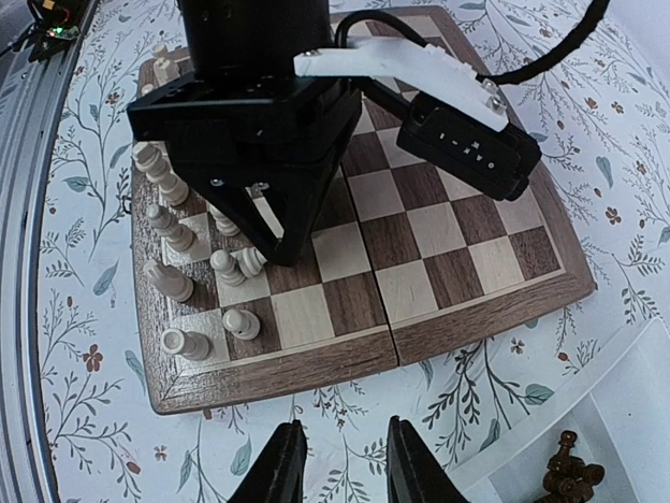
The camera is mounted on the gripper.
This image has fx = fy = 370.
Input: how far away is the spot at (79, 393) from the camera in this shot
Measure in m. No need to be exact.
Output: 0.20 m
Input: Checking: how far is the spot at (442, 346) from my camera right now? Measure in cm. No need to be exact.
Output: 19 cm
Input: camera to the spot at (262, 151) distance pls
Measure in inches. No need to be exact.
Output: 5 in
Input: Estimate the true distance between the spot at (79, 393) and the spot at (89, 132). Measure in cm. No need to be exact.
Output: 23 cm
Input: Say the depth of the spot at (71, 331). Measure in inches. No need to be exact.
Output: 9 in
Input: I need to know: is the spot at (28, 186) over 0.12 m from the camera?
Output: Yes
